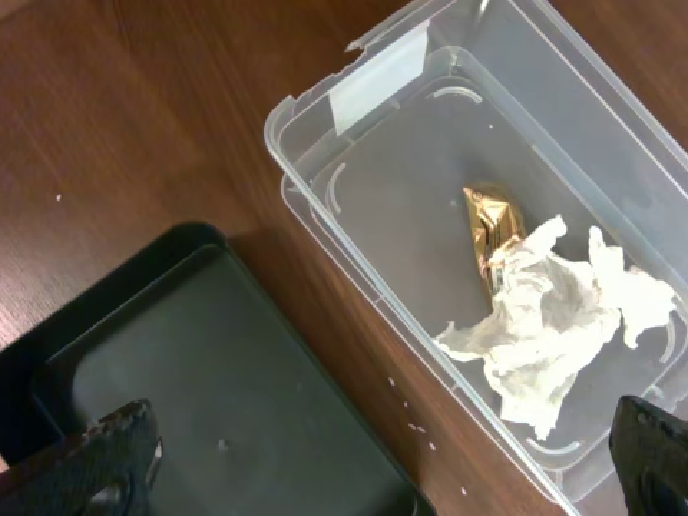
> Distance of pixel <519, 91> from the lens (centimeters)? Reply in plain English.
Along the camera's viewing axis, pixel <519, 91> is 34.6 centimeters out.
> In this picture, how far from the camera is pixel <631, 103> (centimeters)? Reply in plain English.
From the viewpoint of this photo, pixel <631, 103> is 26.4 centimeters away.
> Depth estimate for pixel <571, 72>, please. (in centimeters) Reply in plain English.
The distance from the camera to pixel <571, 72> is 28.3 centimeters.
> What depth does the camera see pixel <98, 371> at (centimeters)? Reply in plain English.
The z-distance from the camera to pixel <98, 371> is 34.9 centimeters.
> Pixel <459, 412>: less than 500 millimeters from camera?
Yes.
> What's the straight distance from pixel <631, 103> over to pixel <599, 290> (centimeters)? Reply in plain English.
distance from pixel <631, 103> to pixel <599, 290> is roughly 12.8 centimeters
